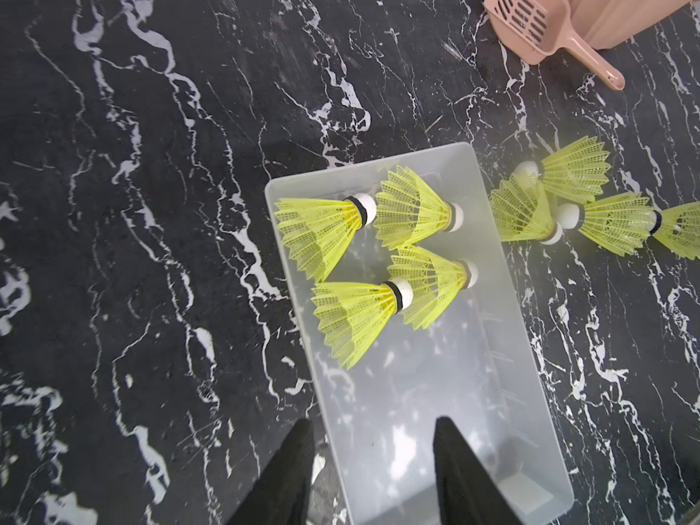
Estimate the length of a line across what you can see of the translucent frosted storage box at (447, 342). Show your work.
True span ≈ 17.9 cm
Opposite edges: (312, 380), (523, 322)
Span in the image = √((523 − 312)² + (380 − 322)²) = 219 px
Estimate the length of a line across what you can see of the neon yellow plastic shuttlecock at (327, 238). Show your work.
True span ≈ 5.1 cm
Opposite edges: (325, 199), (329, 273)
Span in the image = √((329 − 325)² + (273 − 199)²) = 74 px
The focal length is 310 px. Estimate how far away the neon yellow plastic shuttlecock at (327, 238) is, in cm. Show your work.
Distance = focal length × true span / span in the image = 310 × 5.1 / 74 = 21.4 cm
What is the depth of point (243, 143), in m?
0.262
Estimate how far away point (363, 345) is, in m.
0.215
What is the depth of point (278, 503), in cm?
6.4
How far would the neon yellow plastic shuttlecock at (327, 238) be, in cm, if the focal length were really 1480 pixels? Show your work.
Distance = focal length × true span / span in the image = 1480 × 5.1 / 74 = 102.0 cm
